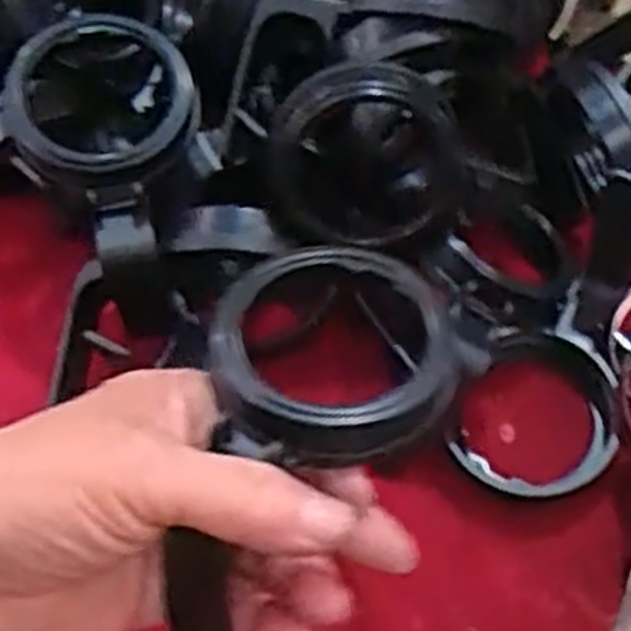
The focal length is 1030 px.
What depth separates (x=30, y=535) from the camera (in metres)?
0.25

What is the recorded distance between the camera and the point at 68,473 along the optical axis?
257 millimetres

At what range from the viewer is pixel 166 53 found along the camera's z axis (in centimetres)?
41.5

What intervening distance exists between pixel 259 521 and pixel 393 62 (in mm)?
197

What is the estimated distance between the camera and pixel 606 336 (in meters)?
0.41

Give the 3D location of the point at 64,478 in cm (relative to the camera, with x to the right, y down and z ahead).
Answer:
(-6.0, 3.9, 25.6)

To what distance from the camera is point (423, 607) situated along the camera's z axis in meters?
0.39

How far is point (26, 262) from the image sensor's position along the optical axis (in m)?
0.49

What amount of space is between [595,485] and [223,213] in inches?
7.11

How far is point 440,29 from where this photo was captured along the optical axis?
15.33 inches

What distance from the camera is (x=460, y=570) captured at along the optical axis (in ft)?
1.29

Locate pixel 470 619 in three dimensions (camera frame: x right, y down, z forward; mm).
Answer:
(59, 115, 388)

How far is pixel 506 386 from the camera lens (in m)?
0.42

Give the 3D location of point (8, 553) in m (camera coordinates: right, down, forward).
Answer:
(-0.073, 0.057, 0.255)
